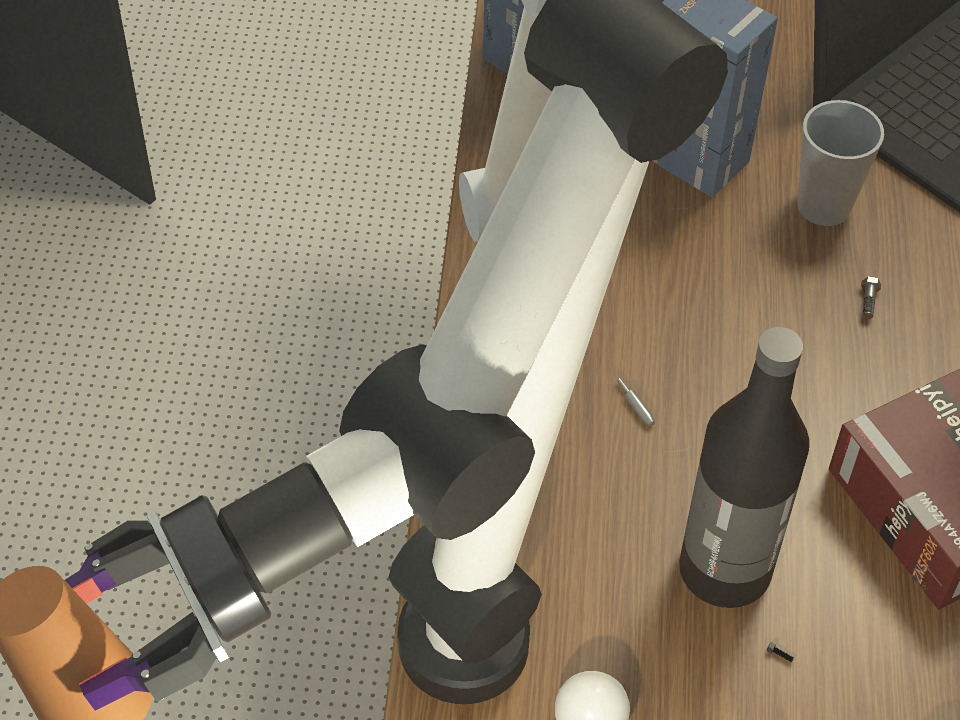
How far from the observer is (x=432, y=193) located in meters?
2.780

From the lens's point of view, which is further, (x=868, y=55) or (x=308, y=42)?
(x=308, y=42)

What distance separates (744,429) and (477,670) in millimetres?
281

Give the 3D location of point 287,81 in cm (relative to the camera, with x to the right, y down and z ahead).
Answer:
(-30.9, -44.7, 291.7)

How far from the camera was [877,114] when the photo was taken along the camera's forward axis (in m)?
1.768

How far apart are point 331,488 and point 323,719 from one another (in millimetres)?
1300

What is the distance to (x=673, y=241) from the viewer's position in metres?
1.685

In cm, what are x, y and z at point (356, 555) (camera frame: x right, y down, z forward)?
(-16.3, 25.8, 240.0)

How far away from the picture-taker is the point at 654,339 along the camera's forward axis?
1.617 meters

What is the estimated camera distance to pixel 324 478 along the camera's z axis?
102.2cm

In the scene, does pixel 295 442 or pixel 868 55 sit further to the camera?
pixel 295 442

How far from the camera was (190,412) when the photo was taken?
2531mm

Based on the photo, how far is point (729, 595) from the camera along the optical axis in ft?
4.728

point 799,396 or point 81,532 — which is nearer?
point 799,396

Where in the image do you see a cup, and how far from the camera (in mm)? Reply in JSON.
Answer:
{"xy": [832, 174], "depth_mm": 1632}

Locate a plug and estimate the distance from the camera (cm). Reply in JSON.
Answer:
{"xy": [637, 404], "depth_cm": 156.2}

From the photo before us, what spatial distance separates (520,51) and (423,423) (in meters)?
0.349

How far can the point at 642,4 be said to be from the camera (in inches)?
39.25

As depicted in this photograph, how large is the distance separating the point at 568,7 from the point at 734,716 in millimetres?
633
